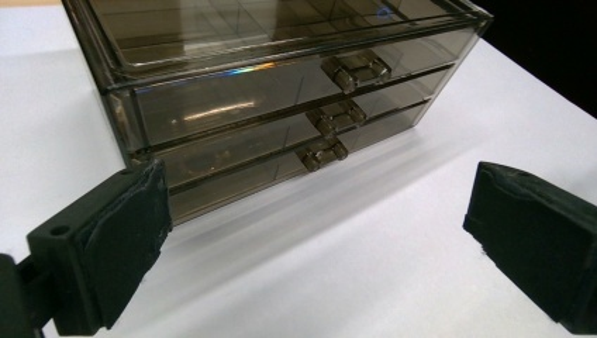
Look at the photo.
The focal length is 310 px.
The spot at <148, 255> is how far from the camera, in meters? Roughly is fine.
0.08
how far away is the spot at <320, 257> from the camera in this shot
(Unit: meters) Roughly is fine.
0.18
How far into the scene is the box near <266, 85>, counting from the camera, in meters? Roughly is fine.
0.13
